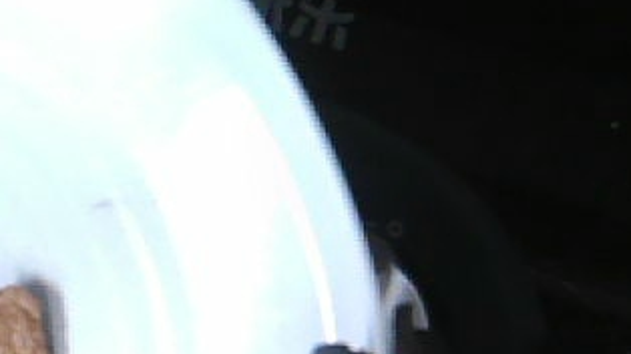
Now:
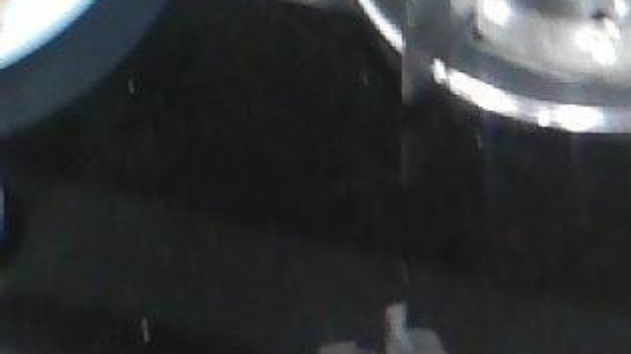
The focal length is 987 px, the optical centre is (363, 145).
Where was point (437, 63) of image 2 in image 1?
out of view
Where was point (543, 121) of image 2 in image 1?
out of view
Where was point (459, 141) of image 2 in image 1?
out of view
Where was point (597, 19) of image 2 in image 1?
out of view
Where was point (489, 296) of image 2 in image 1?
out of view
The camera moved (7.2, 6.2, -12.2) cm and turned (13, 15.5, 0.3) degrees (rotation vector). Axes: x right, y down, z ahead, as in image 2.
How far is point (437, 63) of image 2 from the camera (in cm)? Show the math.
Match in image 1: out of view, so can't triangulate
Depth ≈ 31.6 cm
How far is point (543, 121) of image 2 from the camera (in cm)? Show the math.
Match in image 1: out of view, so can't triangulate
Depth ≈ 31.3 cm
